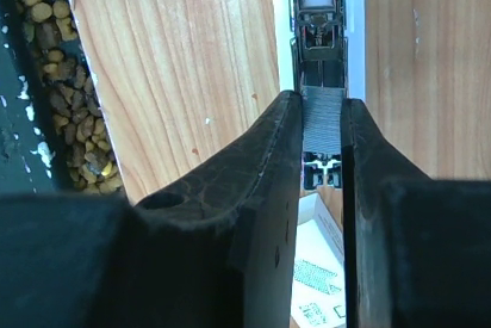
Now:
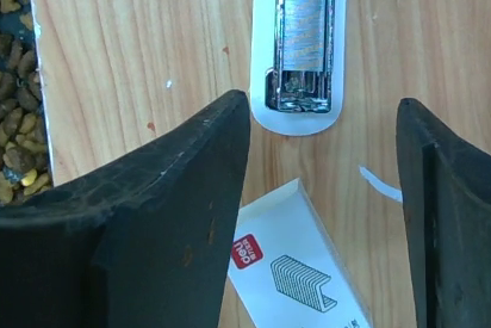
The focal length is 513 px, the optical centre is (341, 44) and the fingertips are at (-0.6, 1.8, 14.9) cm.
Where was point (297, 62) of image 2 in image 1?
[317, 148]
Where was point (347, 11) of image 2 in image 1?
[366, 65]
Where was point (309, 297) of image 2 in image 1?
[323, 287]
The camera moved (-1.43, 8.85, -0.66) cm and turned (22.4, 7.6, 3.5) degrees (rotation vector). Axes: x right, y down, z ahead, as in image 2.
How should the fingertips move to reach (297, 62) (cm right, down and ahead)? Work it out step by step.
Match in image 1: (317, 148)
Lens distortion: small
Corrected for the turn = (317, 148) rotated by (-22.4, -7.6, -3.5) degrees = (251, 396)
Shift in y = 396 - 62 = 334 px
Pixels from centre = 396 - 44 = 352 px
Depth = (focal length * move down - pixels from centre * move ahead) / shift = (513 * 8.85 - 352 * (-0.66)) / 334 = (4540.05 - (-232.32)) / 334 = 4772.37 / 334 = 14.3 cm
Right of the camera = (x - centre x) * depth / focal length = (297 - 341) * 14.3 / 513 = -1.2 cm
Down from the camera = (y - centre y) * depth / focal length = (62 - 44) * 14.3 / 513 = 0.5 cm
From the fingertips = (right, down, depth) - fingertips = (-1.2, 0.5, 14.3) - (-0.6, 1.8, 14.9) = (-0.6, -1.3, -0.6) cm
If I closed now, would that point be between the fingertips? maybe
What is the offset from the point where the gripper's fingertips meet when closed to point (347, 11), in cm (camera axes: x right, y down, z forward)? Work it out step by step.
Match in image 1: (366, 65)
Lens distortion: small
Corrected for the turn = (366, 65) rotated by (-22.4, -7.6, -3.5) degrees = (304, 281)
Shift in y = 281 - 11 = 270 px
Pixels from centre = 281 - 44 = 237 px
Depth = (focal length * move down - pixels from centre * move ahead) / shift = (513 * 8.85 - 237 * (-0.66)) / 270 = (4540.05 - (-156.42)) / 270 = 4696.47 / 270 = 17.4 cm
Right of the camera = (x - centre x) * depth / focal length = (347 - 341) * 17.4 / 513 = 0.2 cm
Down from the camera = (y - centre y) * depth / focal length = (11 - 44) * 17.4 / 513 = -1.1 cm
From the fingertips = (right, down, depth) - fingertips = (0.2, -1.1, 17.4) - (-0.6, 1.8, 14.9) = (0.8, -2.9, 2.5) cm
If I closed now, would that point be between the fingertips? no
